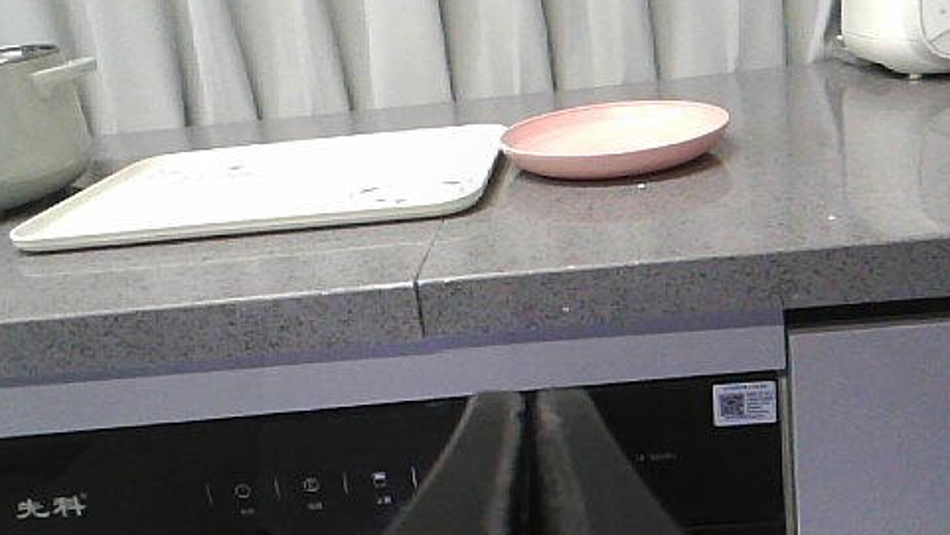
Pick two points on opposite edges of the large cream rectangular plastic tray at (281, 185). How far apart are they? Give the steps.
Physical size ≈ 38.2 cm
Edges: (49, 207), (492, 166)
Apparent size = √((492 - 49)² + (207 - 166)²) = 445 px
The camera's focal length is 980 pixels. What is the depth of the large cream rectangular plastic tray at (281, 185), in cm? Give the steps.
Distance from the camera = focal length · physical size / apparent size = 980 · 38.2 / 445 = 84.1 cm
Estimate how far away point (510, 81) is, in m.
1.226
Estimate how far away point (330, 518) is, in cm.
68.3
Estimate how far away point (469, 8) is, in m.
1.212
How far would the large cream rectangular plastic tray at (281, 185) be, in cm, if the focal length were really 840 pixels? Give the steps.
Distance from the camera = focal length · physical size / apparent size = 840 · 38.2 / 445 = 72.1 cm
